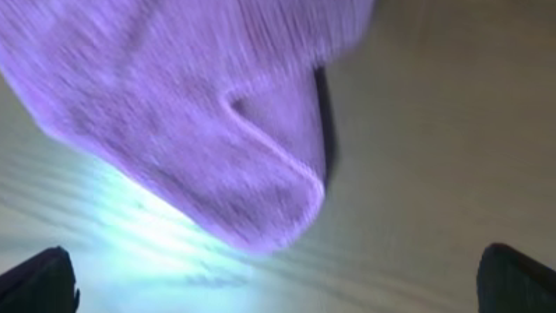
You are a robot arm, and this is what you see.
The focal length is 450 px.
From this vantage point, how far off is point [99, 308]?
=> 280 mm.
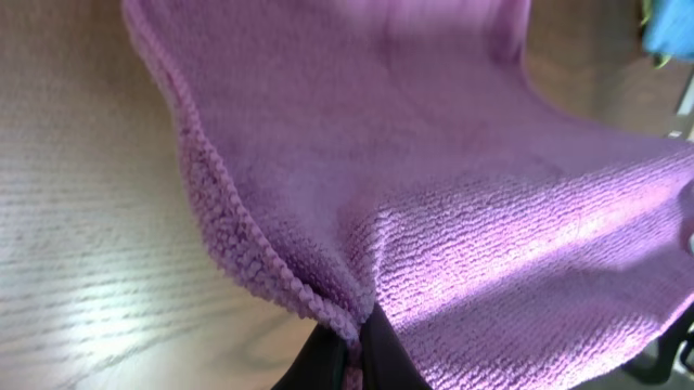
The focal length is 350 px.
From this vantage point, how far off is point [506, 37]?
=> 299 mm.
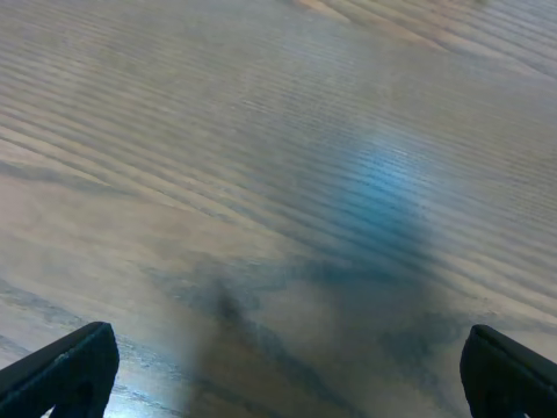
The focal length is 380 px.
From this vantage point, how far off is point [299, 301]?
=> 188 mm.
